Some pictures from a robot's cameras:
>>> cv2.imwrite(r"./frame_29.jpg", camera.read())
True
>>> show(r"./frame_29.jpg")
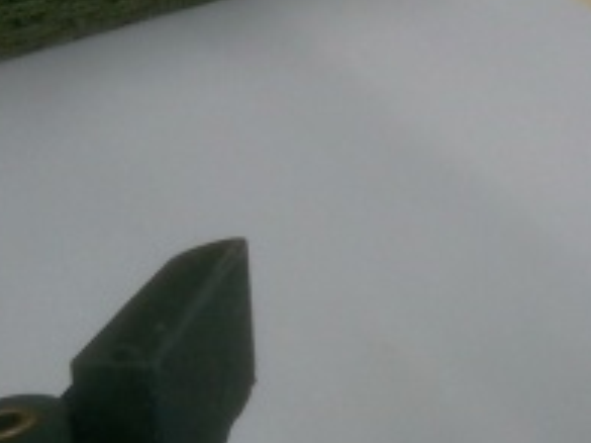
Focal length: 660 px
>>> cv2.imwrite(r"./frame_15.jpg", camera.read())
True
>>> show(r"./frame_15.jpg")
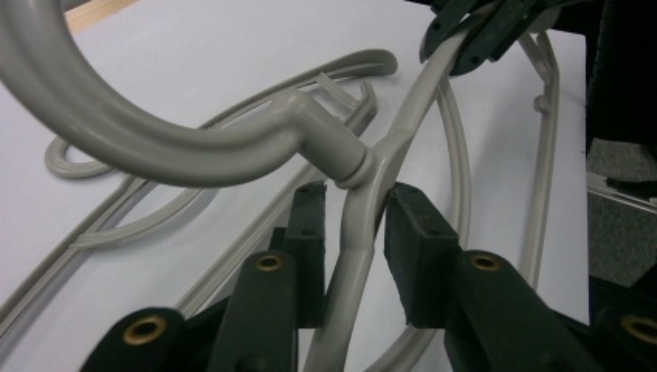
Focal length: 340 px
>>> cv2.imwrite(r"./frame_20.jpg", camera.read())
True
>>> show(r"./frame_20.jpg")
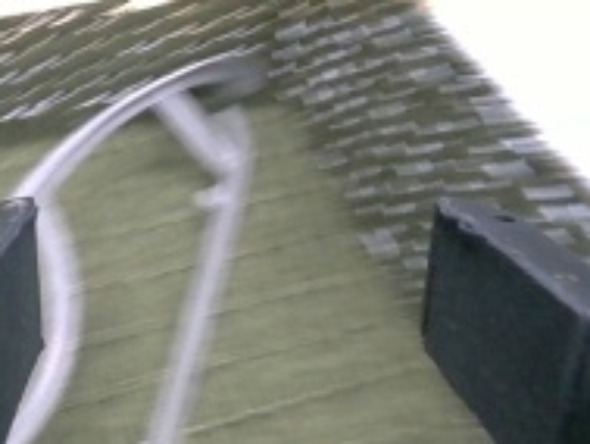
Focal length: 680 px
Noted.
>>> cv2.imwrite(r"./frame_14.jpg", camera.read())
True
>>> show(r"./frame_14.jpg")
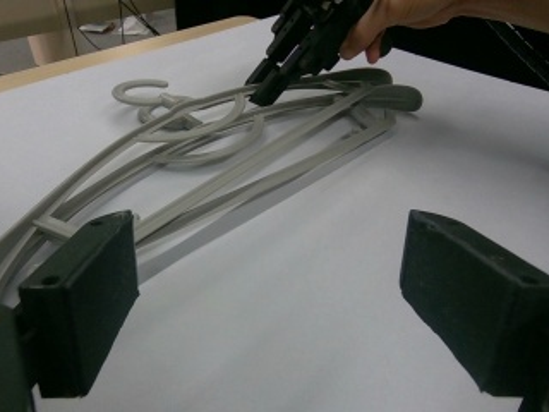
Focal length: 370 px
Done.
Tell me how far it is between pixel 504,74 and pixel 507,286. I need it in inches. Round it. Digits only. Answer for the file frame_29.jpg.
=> 7
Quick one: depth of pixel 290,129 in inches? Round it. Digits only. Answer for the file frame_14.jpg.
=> 14
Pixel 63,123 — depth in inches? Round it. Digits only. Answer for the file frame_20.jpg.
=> 14
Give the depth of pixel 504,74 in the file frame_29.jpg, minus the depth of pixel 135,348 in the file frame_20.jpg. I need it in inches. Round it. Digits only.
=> 4
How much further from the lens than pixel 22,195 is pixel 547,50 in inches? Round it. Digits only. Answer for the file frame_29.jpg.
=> 4
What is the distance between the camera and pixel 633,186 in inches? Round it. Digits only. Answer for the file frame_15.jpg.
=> 44
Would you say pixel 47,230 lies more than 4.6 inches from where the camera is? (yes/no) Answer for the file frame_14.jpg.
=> Yes
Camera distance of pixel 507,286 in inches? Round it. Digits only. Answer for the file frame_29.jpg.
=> 11
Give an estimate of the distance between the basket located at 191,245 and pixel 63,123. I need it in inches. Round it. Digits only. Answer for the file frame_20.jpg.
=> 4
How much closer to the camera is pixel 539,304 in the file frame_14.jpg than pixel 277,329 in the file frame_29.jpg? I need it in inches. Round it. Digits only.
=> 7
